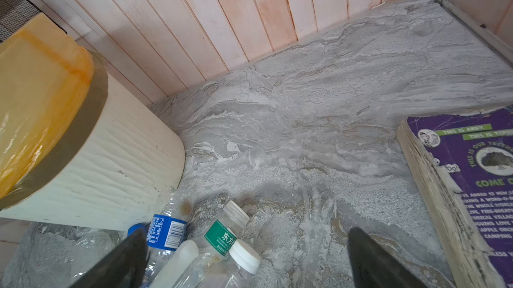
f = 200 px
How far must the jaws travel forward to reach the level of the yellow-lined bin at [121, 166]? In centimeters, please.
19.1cm.
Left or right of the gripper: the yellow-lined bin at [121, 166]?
Left.
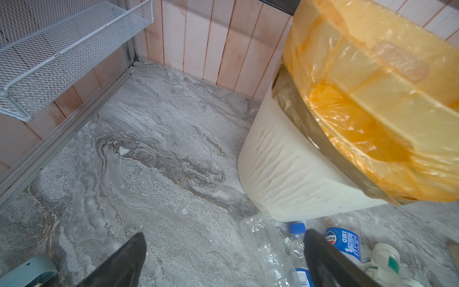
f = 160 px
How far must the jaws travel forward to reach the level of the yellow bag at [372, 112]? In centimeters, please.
5.8cm.
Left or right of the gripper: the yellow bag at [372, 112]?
Right.
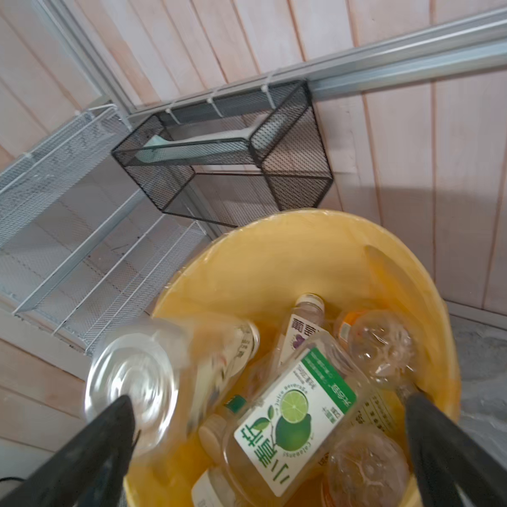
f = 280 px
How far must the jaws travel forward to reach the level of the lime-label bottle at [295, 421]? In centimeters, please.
8.0cm.
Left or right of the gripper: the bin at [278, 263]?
Right.
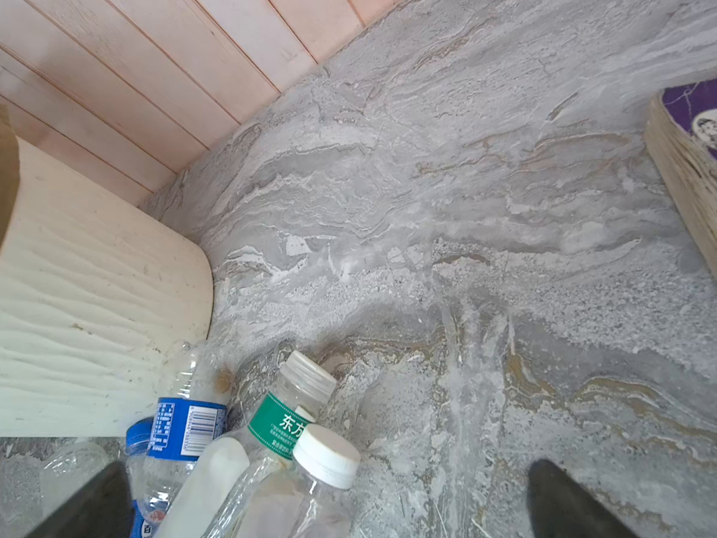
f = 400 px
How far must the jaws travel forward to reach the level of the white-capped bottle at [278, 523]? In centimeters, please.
7.5cm.
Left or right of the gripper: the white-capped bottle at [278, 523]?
Left.
